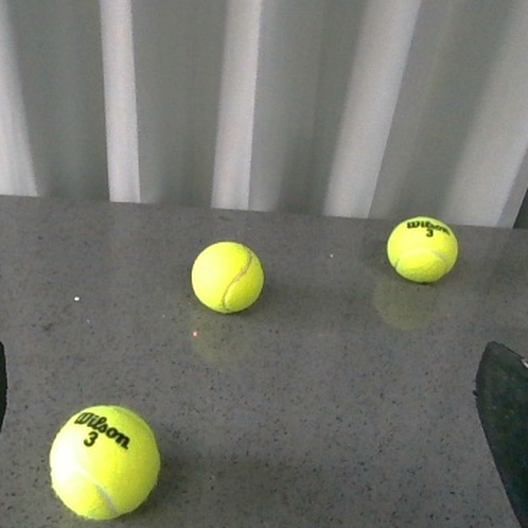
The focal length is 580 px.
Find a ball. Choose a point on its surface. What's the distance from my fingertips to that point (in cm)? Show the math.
Where the fingertips would meet: pixel (234, 366), depth ≈ 10.2 cm
Ball: pixel (103, 452), depth ≈ 33.8 cm
Ahead = object depth - fingertip depth = 33.8 - 10.2 = 23.6 cm
Right of the fingertips ≈ -5.6 cm
Down from the fingertips ≈ 10.0 cm
Straight-line distance = √(ahead² + right² + down²) = √(23.6² + (-5.6)² + 10.0²) = 26.2 cm
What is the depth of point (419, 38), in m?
0.602
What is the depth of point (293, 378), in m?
0.479
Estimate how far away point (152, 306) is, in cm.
55.5
